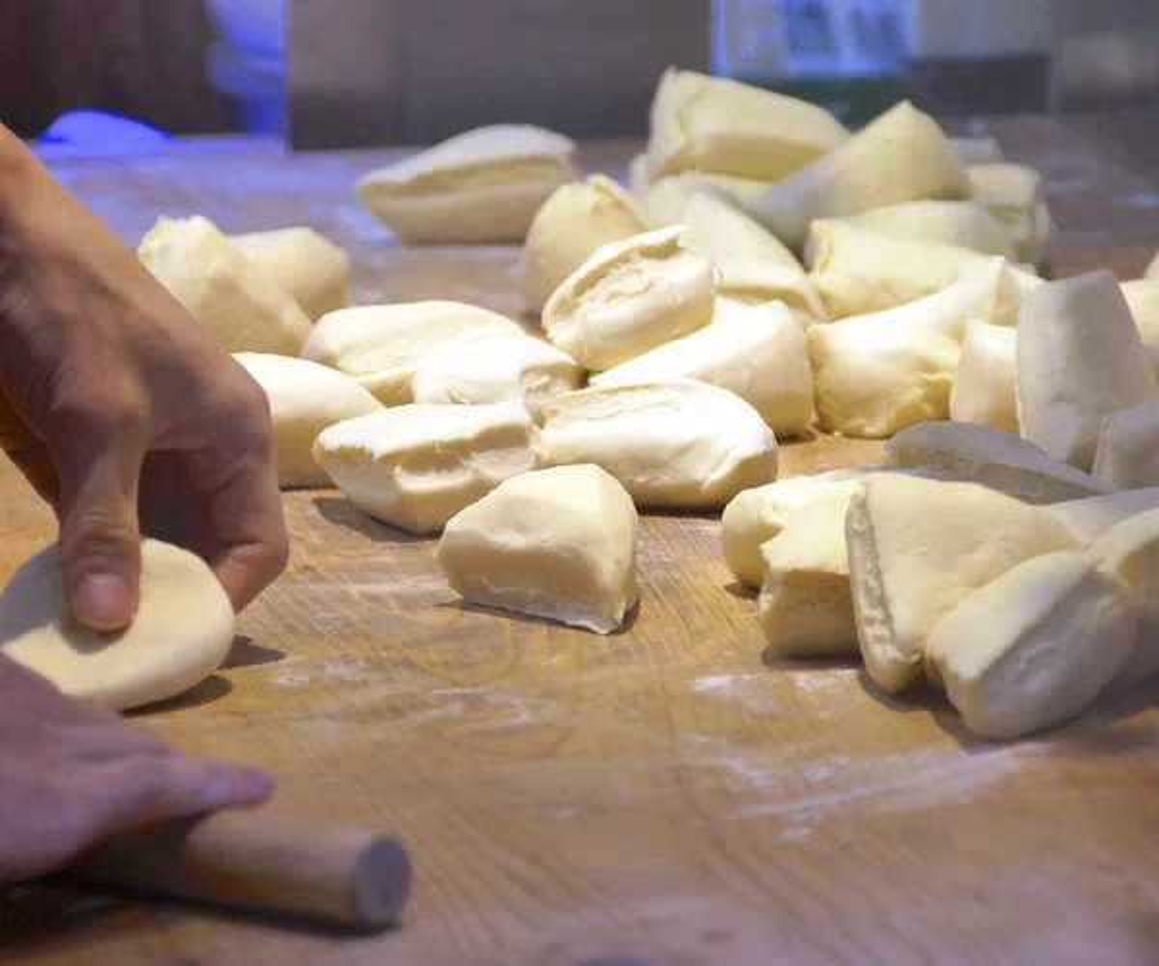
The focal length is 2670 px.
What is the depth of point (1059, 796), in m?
0.751
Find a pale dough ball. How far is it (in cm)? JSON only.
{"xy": [472, 186], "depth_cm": 145.7}
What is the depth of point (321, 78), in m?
1.777
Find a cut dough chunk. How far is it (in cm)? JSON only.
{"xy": [427, 458], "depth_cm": 97.7}
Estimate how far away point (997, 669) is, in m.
0.778
